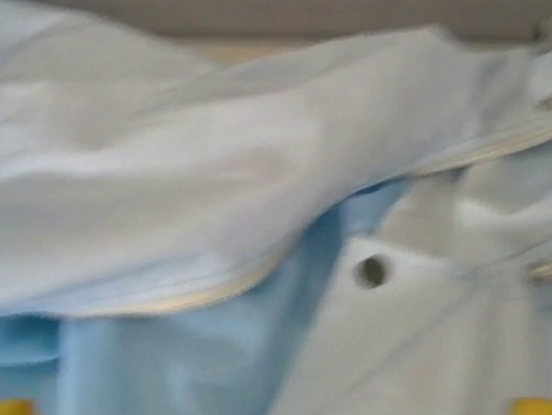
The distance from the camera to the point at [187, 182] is 27 centimetres.
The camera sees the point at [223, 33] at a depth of 49 centimetres.
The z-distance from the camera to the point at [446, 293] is 27 centimetres.
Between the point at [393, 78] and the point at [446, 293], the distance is 11 centimetres.
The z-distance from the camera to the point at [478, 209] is 30 centimetres.
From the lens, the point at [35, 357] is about 27 centimetres away.
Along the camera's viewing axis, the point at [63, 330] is 27 centimetres out.
